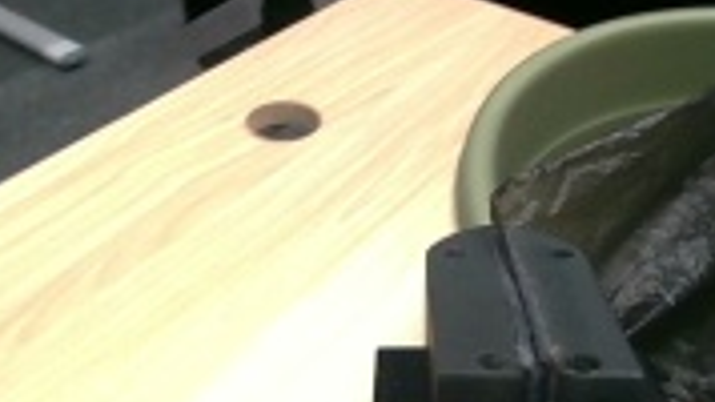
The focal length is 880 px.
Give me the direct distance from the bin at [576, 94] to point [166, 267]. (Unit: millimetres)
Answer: 276 millimetres
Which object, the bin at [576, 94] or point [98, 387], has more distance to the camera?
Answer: point [98, 387]
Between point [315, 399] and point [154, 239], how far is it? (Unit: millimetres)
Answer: 147 millimetres
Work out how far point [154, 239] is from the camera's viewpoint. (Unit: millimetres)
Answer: 495 millimetres
